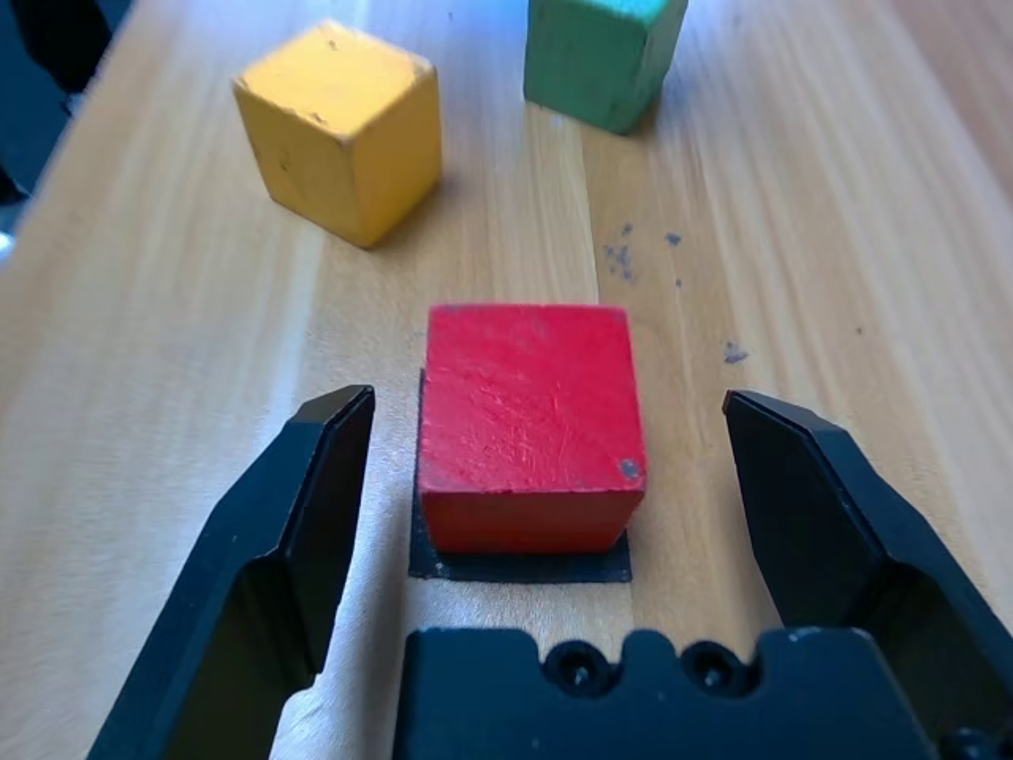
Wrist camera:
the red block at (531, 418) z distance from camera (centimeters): 11.2
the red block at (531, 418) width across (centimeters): 3.9
